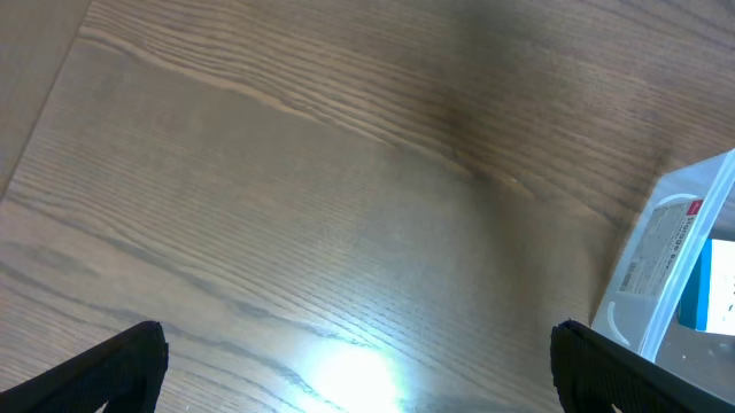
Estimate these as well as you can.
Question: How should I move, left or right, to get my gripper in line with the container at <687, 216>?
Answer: right

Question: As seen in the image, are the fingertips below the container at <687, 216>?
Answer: yes

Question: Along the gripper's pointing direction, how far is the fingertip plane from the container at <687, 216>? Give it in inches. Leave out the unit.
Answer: 6.7

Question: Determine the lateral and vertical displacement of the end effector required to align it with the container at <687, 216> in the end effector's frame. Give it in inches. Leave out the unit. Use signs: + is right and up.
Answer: (9.2, -2.1)

